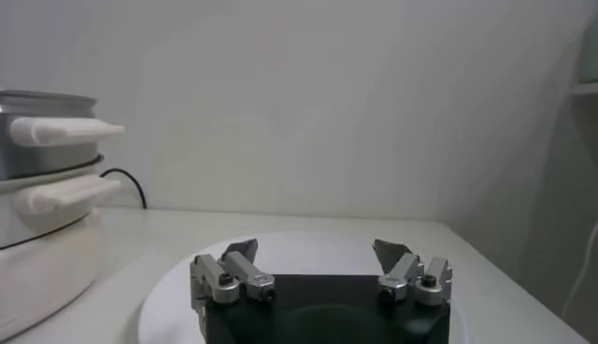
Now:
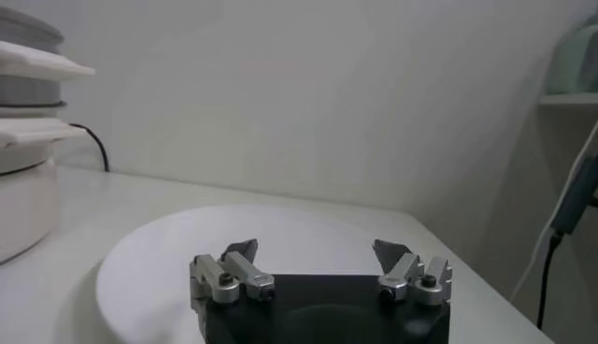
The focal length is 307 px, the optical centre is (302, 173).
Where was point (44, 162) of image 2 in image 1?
[88, 213]
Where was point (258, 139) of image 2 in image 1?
[281, 164]
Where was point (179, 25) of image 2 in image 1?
[198, 66]
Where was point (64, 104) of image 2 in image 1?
[102, 157]
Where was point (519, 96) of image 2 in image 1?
[547, 90]
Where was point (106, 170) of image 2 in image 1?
[144, 207]
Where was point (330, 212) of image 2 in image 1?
[358, 230]
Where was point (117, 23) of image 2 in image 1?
[143, 73]
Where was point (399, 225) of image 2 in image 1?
[431, 238]
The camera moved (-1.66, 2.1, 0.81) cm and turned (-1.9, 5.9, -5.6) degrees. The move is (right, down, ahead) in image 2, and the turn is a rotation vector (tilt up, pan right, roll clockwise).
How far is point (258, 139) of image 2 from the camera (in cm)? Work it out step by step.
Match in image 1: (281, 164)
Lens distortion: small
Corrected for the turn = (281, 164) rotated by (1.9, -5.9, 5.6) degrees = (250, 150)
Shift in y = 150 - 139 = 11 px
Pixels from centre = 150 - 173 = -23 px
Depth = (focal length * move down - pixels from centre * move ahead) / shift = (307 * 2.1 - (-23) * 0.81) / 11 = (644.7 - (-18.63)) / 11 = 663.33 / 11 = 60.3 cm
